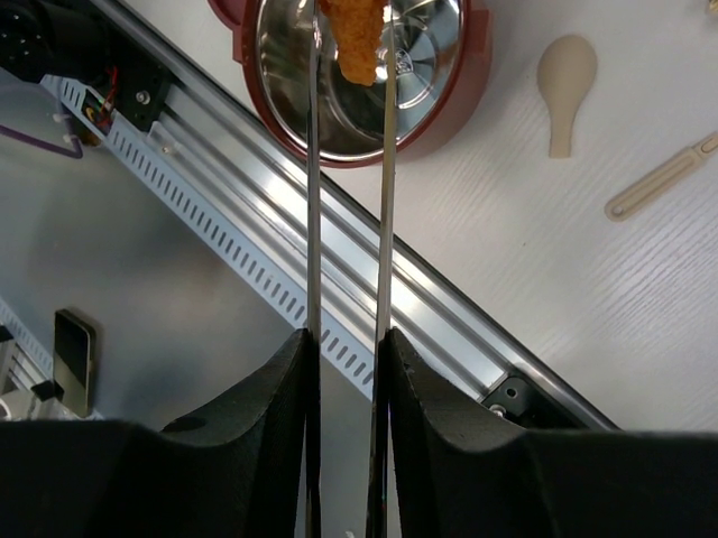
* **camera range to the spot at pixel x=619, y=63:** 10.6 inches.
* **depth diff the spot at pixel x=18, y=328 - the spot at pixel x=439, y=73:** 14.4 inches.
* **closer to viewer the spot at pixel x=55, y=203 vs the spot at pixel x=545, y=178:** The spot at pixel x=545, y=178.
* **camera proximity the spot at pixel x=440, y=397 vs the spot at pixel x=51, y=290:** The spot at pixel x=440, y=397.
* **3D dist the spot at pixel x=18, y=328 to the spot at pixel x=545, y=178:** 29.8 inches.
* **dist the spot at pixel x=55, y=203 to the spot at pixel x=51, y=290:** 5.1 inches.
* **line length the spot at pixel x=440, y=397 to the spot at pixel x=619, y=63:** 11.0 inches.
